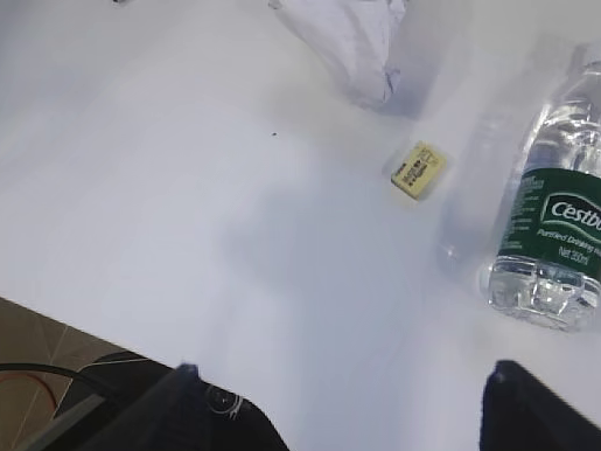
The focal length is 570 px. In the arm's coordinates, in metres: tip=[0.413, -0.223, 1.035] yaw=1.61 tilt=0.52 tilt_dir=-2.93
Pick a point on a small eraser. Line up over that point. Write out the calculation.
Small eraser: at (417, 171)
Going straight down, the gripper lands at: (373, 330)
Error right in the image ≈ 0.030 m
Error up in the image ≈ 0.103 m
Image right, in the arm's axes = (cos(yaw), sin(yaw)) = (cos(1.61), sin(1.61)) = (-0.039, 0.999)
Image up, in the arm's axes = (-sin(yaw), cos(yaw)) = (-0.999, -0.039)
Move = error right × image right + error up × image up = 0.030 × (-0.039, 0.999) + 0.103 × (-0.999, -0.039) = (-0.104, 0.026) m
Goal = tip + move = (0.413, -0.223) + (-0.104, 0.026) = (0.309, -0.197) m
Length of the move = √((-0.104)² + 0.026²) = 0.107 m
Lined up already (within 0.02 m)? 0.107 ≥ 0.02, so no
